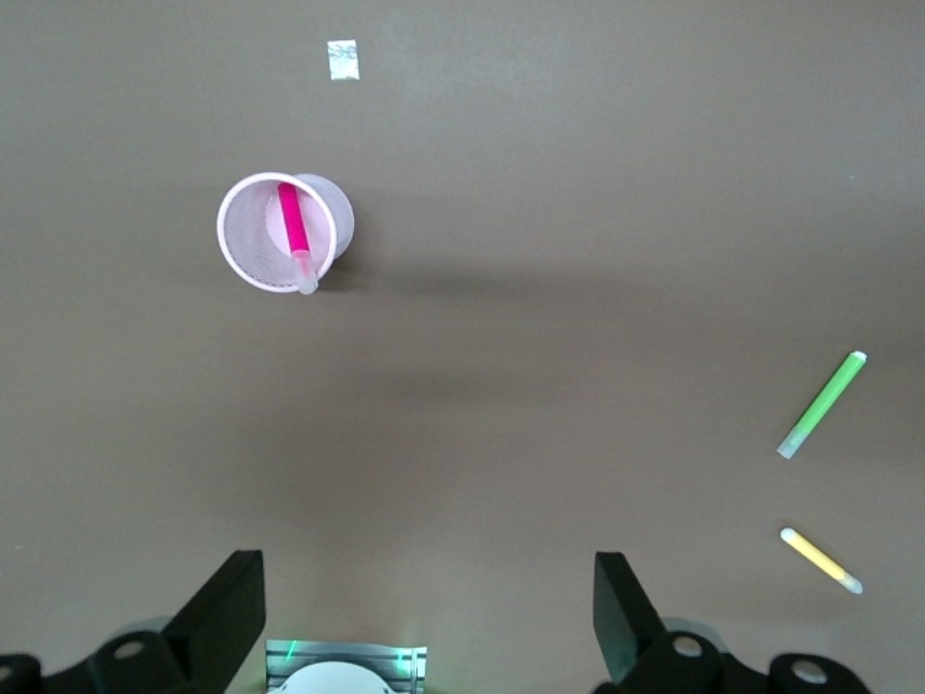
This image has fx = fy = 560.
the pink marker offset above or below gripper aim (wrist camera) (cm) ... up 10
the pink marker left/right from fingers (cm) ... left 11
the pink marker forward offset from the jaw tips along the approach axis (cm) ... 26
